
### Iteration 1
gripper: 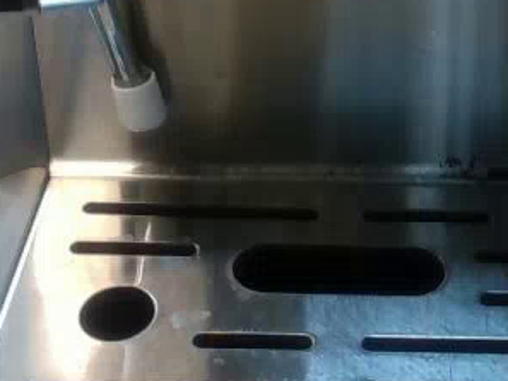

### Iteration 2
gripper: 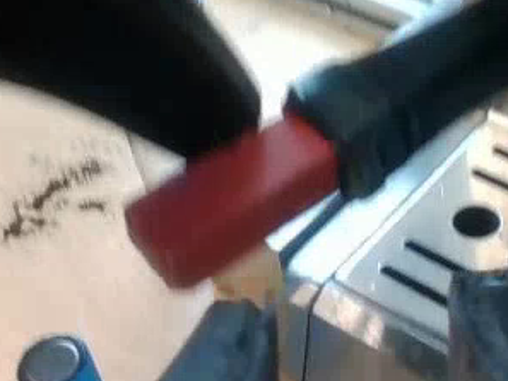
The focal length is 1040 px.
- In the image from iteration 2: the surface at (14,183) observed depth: 21 inches.
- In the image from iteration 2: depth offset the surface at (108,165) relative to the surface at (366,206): 5 inches.
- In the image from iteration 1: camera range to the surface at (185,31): 11 inches.
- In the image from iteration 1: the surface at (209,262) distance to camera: 11 inches.
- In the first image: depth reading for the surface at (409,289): 11 inches.
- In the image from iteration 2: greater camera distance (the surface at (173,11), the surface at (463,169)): The surface at (463,169).
